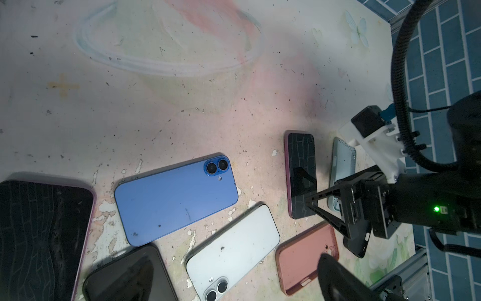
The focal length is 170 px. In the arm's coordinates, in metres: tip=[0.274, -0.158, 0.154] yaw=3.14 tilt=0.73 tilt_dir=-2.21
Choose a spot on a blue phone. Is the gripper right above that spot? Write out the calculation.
Blue phone: pixel (177, 198)
Spot straight below the gripper: (181, 217)
Offset right in the picture ≈ -0.005 m
Offset up in the picture ≈ 0.023 m
Picture right, in the arm's axes = (cos(yaw), sin(yaw)) = (cos(3.14), sin(3.14)) = (-1.000, 0.002)
Picture up, in the arm's axes = (-sin(yaw), cos(yaw)) = (-0.002, -1.000)
Move = offset right × picture right + offset up × picture up = -0.005 × (-1.000, 0.002) + 0.023 × (-0.002, -1.000) = (0.005, -0.023) m
Goal = tip + move = (0.274, -0.158) + (0.005, -0.023) = (0.279, -0.181) m
Length of the move = √(0.005² + (-0.023)²) = 0.024 m
Lined up (within 0.02 m)? 0.024 ≥ 0.02, so no
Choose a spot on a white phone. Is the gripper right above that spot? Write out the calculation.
White phone: pixel (234, 250)
Spot straight below the gripper: (181, 217)
Offset right in the picture ≈ 0.078 m
Offset up in the picture ≈ -0.051 m
Picture right, in the arm's axes = (cos(yaw), sin(yaw)) = (cos(3.14), sin(3.14)) = (-1.000, 0.002)
Picture up, in the arm's axes = (-sin(yaw), cos(yaw)) = (-0.002, -1.000)
Move = offset right × picture right + offset up × picture up = 0.078 × (-1.000, 0.002) + (-0.051) × (-0.002, -1.000) = (-0.078, 0.051) m
Goal = tip + move = (0.274, -0.158) + (-0.078, 0.051) = (0.196, -0.107) m
Length of the move = √((-0.078)² + 0.051²) = 0.093 m
Lined up (within 0.02 m)? 0.093 ≥ 0.02, so no
